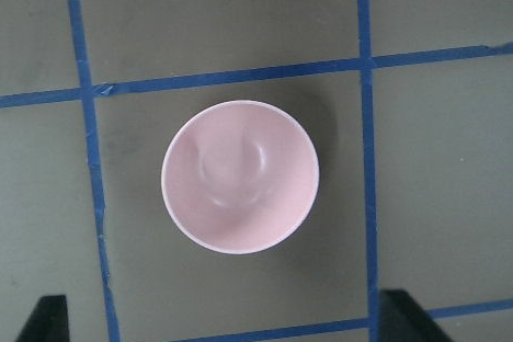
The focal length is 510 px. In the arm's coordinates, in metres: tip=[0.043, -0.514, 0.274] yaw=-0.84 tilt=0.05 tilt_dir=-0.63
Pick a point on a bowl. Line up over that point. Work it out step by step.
Bowl: at (239, 180)
Going straight down, the gripper lands at: (184, 163)
Error right in the picture ≈ 0.047 m
Error up in the picture ≈ -0.018 m
Picture right, in the arm's axes = (cos(yaw), sin(yaw)) = (cos(-0.84), sin(-0.84)) = (0.667, -0.745)
Picture up, in the arm's axes = (-sin(yaw), cos(yaw)) = (0.745, 0.667)
Move = error right × picture right + error up × picture up = 0.047 × (0.667, -0.745) + (-0.018) × (0.745, 0.667) = (0.018, -0.047) m
Target = tip + move = (0.043, -0.514) + (0.018, -0.047) = (0.061, -0.561) m
Distance to move = √(0.018² + (-0.047)²) = 0.050 m
Lined up to begin with (within 0.02 m)? 0.050 ≥ 0.02, so no
